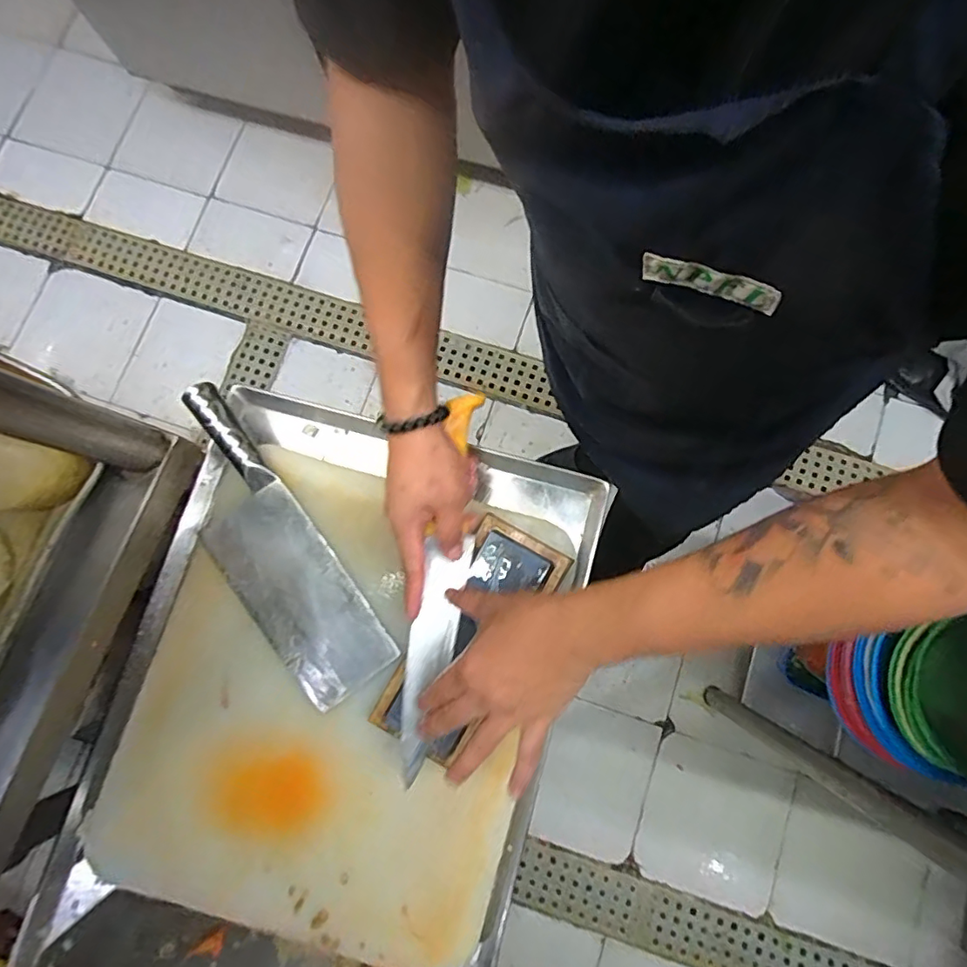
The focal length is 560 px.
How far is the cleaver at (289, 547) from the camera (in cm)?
50.9
